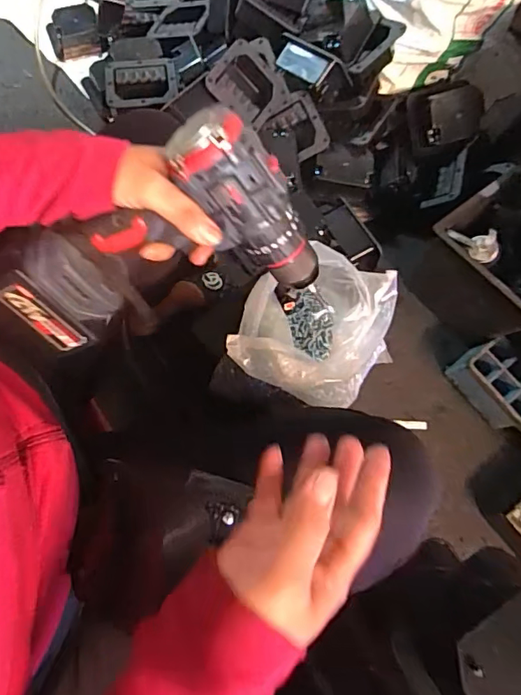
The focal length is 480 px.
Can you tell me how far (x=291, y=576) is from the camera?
0.871ft

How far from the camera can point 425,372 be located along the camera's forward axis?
1099 mm

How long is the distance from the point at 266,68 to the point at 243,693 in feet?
3.27

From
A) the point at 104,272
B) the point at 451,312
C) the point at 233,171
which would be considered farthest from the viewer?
the point at 451,312

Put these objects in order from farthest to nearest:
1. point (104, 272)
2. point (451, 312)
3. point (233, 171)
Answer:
1. point (451, 312)
2. point (104, 272)
3. point (233, 171)

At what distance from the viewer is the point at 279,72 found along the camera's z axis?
95.3 centimetres

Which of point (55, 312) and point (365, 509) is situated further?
point (55, 312)

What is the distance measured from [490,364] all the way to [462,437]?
0.15 metres

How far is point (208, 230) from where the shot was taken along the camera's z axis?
337 millimetres

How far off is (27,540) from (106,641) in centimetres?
10.8

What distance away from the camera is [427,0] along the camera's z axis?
0.96 m

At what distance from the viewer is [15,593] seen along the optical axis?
0.29m

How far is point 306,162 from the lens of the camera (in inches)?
40.24

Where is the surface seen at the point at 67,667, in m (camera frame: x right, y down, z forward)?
(-0.147, 0.229, 0.361)

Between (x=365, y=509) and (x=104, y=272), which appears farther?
(x=104, y=272)

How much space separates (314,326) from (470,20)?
78.7 centimetres

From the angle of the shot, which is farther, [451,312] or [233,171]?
[451,312]

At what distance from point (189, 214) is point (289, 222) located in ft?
0.25

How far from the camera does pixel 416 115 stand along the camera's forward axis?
1.09m

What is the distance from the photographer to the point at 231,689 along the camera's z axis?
25.2cm

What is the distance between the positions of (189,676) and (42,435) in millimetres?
185

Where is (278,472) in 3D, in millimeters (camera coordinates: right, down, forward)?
(5, 81, 355)

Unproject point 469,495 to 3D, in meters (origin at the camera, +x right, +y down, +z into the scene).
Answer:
(0.342, 0.246, 0.998)
